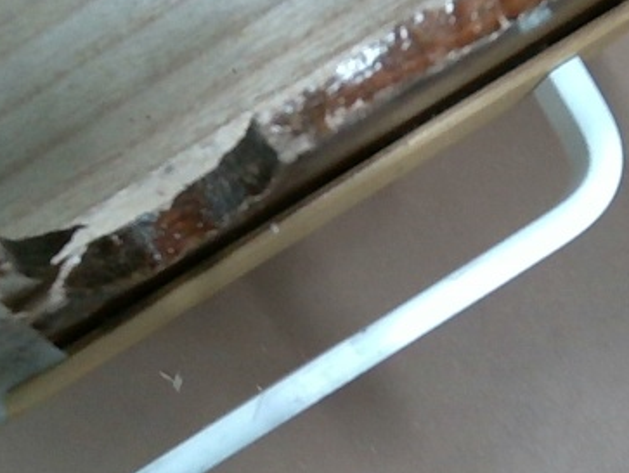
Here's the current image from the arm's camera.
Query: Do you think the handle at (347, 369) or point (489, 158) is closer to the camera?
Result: The handle at (347, 369)
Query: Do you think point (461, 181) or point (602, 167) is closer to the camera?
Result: Point (602, 167)
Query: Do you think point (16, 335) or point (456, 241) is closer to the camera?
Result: Point (16, 335)
